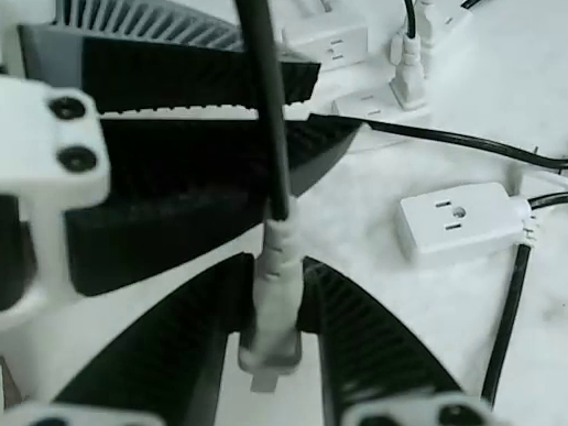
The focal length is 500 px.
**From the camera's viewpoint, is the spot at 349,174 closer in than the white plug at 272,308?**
no

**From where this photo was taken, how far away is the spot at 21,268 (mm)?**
83 mm

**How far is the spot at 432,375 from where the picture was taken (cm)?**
9.0 cm

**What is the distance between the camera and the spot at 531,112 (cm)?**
27.4 cm

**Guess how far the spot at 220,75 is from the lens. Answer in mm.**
115 mm

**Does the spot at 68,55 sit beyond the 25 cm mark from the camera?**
no

